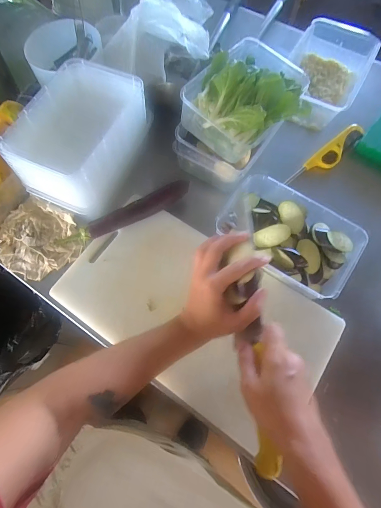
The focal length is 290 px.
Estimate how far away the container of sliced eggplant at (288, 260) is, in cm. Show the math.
Edges: (229, 198), (352, 272)
Physical size ≈ 24.7 cm
Apparent size = √((352 − 229)² + (272 − 198)²) = 144 px
Depth = focal length × physical size / apparent size = 290 × 24.7 / 144 = 49.7 cm
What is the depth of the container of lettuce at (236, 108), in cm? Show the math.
Edges: (281, 56), (199, 140)
Physical size ≈ 19.2 cm
Apparent size = √((281 − 199)² + (140 − 56)²) = 117 px
Depth = focal length × physical size / apparent size = 290 × 19.2 / 117 = 47.6 cm
